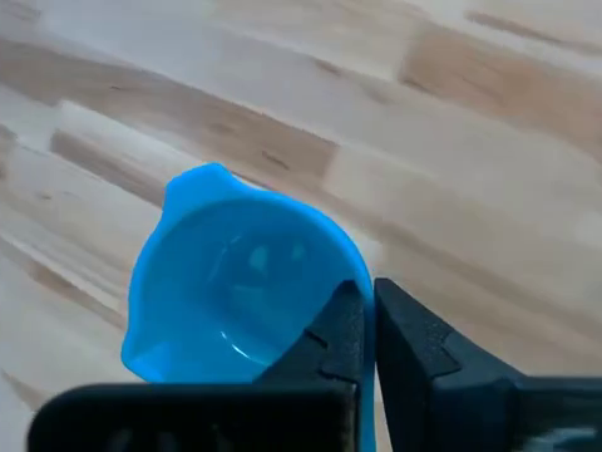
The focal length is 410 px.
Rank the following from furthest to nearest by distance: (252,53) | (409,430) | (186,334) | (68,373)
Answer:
1. (68,373)
2. (252,53)
3. (186,334)
4. (409,430)

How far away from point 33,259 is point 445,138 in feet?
1.10

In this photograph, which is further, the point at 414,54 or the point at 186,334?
the point at 414,54

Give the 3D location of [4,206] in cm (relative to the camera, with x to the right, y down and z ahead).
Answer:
(-25.2, -1.6, 36.3)

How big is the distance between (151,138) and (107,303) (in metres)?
0.13

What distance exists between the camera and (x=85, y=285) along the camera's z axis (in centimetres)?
32.8

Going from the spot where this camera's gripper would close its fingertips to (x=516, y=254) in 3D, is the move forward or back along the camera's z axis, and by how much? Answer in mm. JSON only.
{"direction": "forward", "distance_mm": 102}

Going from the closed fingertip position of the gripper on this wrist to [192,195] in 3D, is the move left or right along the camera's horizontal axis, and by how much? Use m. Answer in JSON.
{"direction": "left", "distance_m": 0.048}

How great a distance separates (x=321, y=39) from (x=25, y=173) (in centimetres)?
27.1

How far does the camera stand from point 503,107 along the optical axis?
8.36 inches

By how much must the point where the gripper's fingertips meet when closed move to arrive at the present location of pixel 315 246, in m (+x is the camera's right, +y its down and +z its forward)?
(-0.014, -0.013, 0.014)

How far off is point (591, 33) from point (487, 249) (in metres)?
0.12

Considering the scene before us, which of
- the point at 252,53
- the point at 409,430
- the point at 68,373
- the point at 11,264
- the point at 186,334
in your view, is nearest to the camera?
the point at 409,430

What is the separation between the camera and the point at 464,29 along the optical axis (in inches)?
8.65

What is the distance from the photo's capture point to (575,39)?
0.20 meters

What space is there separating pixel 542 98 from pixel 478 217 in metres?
0.07

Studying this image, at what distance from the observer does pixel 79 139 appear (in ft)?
1.08

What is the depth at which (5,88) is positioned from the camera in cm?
36.2

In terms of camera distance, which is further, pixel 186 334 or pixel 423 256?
pixel 423 256

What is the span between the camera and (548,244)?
8.04 inches

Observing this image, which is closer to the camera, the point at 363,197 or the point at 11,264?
the point at 363,197

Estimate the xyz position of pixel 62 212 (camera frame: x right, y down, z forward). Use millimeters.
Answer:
(-190, -10, 338)

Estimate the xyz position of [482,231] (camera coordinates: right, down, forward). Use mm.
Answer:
(100, 3, 217)

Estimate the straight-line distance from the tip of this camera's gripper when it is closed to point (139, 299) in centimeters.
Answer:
6.3

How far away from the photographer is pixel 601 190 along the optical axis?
195mm

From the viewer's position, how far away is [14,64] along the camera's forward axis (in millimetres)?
358

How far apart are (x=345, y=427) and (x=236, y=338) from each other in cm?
9.9
